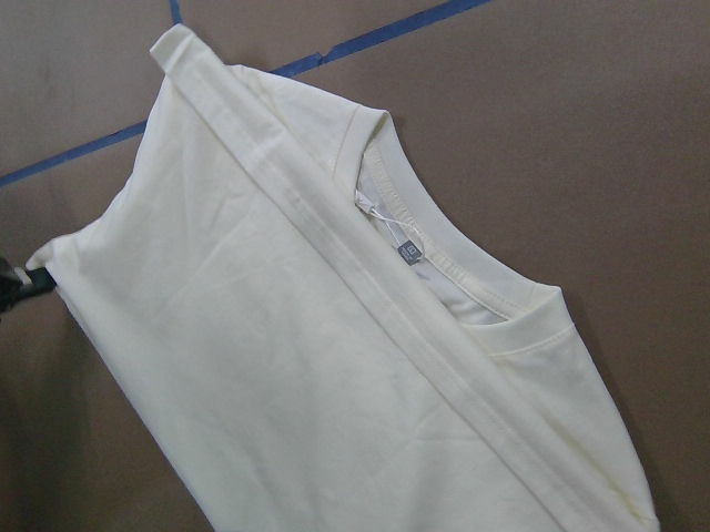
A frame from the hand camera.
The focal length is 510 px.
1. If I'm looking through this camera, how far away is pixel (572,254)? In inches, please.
12.0 in
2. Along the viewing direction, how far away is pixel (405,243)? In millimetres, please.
346 mm
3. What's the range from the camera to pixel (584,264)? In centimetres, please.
30.2 cm
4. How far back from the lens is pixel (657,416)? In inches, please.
11.3 in
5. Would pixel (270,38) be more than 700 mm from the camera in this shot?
No
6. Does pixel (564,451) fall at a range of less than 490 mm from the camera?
Yes
